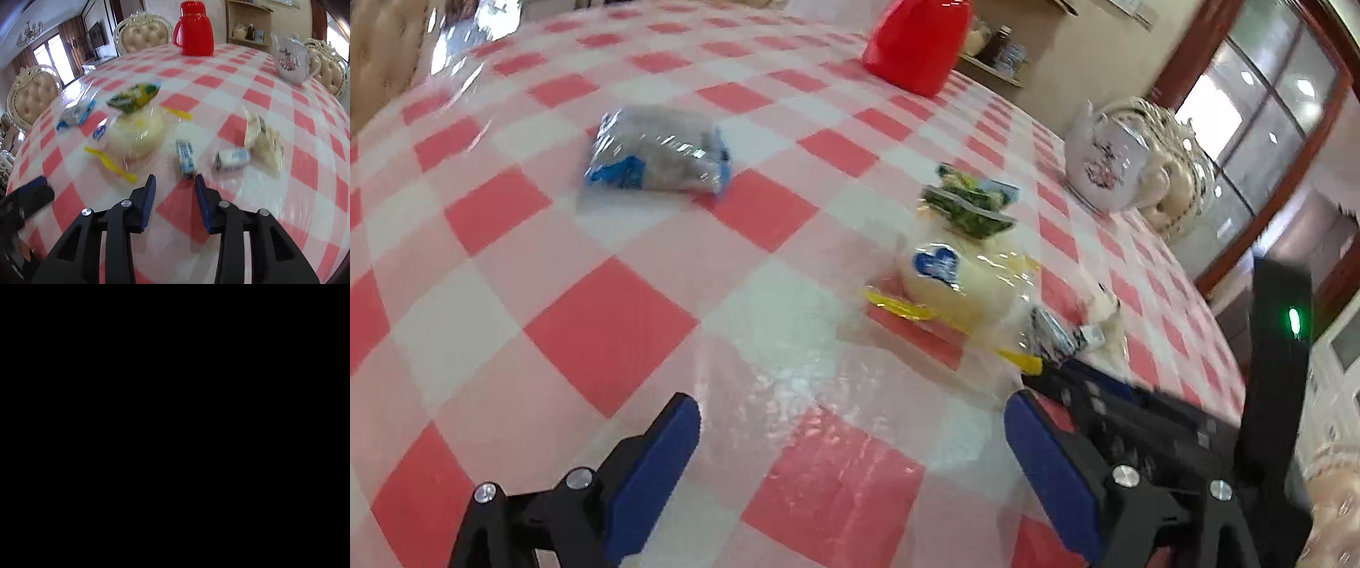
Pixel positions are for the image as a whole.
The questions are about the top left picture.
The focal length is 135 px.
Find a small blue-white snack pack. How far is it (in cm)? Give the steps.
Position in the image: (185, 158)
Endpoints: (182, 139), (189, 178)
Apparent span = sqrt((189 - 182)^2 + (178 - 139)^2) = 40 px
Physical span: about 4.0 cm
Depth = focal length * physical span / apparent span = 135 * 4.0 / 40 = 13.5 cm
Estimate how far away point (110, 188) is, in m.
0.132
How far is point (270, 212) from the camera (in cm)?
9.6
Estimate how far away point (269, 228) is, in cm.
5.0
